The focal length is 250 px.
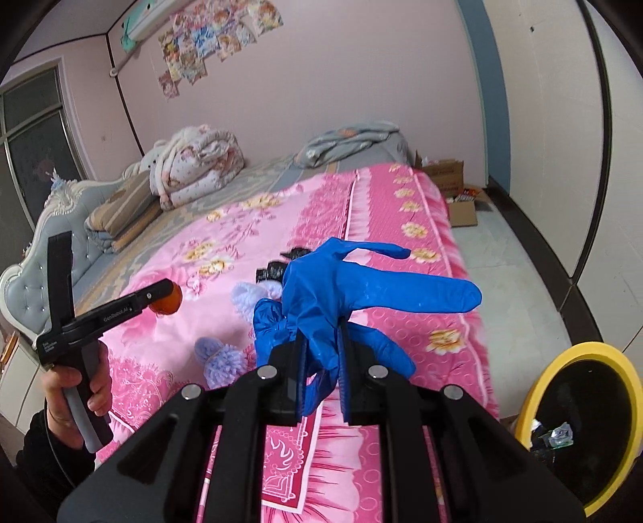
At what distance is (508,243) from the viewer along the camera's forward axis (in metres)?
1.112

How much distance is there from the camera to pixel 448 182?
1.305 meters

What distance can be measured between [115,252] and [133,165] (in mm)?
1090

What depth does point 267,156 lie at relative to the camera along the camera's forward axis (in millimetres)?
1778

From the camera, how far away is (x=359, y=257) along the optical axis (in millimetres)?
420

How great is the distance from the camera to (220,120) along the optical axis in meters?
1.626

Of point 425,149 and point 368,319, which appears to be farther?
point 425,149

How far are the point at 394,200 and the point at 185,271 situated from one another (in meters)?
0.558

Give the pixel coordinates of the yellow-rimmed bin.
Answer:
(579,427)

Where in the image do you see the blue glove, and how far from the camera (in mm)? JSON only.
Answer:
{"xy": [342, 290], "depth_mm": 128}

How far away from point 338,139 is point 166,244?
954mm

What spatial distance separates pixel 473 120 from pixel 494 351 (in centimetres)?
142.9

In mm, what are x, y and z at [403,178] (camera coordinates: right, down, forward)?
(235, -243, 666)

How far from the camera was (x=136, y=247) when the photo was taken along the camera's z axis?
1.198 metres

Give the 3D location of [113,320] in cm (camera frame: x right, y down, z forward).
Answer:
(-18.2, 5.1, 15.3)

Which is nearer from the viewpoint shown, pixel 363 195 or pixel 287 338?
pixel 287 338

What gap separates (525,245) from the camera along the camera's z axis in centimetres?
101.5

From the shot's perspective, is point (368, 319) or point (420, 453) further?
point (368, 319)

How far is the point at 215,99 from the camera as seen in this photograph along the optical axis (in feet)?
4.942
